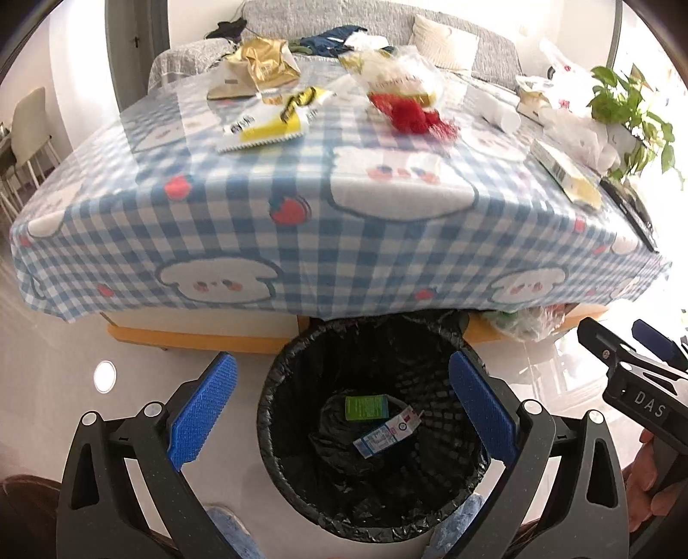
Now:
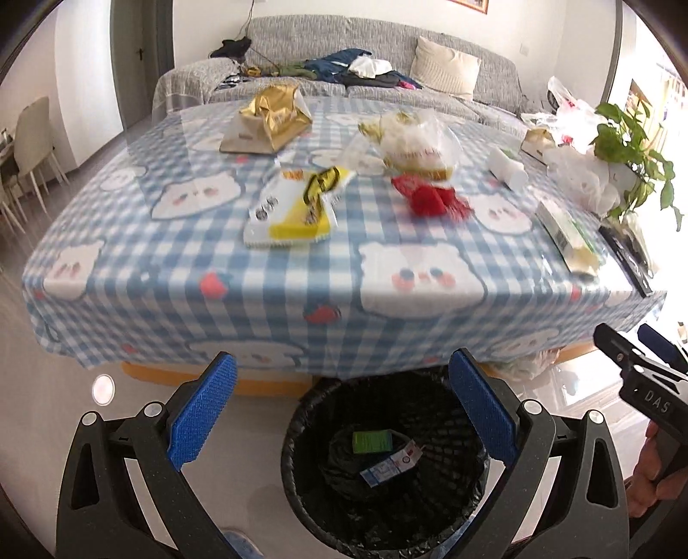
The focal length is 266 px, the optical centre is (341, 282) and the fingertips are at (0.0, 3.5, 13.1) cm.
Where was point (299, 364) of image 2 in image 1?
[275, 294]
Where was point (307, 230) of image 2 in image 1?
[276, 128]
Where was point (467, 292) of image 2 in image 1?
[454, 190]
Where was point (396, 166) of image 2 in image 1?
[377, 94]
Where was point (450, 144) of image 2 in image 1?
[432, 74]
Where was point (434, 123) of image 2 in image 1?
[415, 57]
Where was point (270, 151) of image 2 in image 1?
[255, 92]
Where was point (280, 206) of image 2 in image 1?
[256, 122]
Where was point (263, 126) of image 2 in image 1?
[248, 70]
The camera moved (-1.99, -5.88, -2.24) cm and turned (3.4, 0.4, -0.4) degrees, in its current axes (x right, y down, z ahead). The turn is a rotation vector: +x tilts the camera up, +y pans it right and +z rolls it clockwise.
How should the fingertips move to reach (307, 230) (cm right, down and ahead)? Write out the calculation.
In image 1: (276, 128)
Lens distortion: too large to triangulate
Depth ~ 18.3 cm
Right of the camera = (x - centre x) * depth / focal length = (307 - 341) * 18.3 / 266 = -2.3 cm
Down from the camera = (y - centre y) * depth / focal length = (230 - 282) * 18.3 / 266 = -3.6 cm
From the fingertips = (right, down, depth) - fingertips = (-2.3, -3.6, 18.3) - (0.0, 3.5, 13.1) = (-2.3, -7.1, 5.2) cm
Between the fingers? no
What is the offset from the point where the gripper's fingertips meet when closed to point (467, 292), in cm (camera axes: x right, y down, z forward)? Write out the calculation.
In image 1: (454, 190)
Lens distortion: too large to triangulate
Depth ~ 18.5 cm
Right of the camera ~ 9.5 cm
Down from the camera ~ 0.7 cm
From the fingertips = (right, down, depth) - fingertips = (9.5, 0.7, 18.5) - (0.0, 3.5, 13.1) = (9.5, -2.8, 5.4) cm
Between the fingers? no
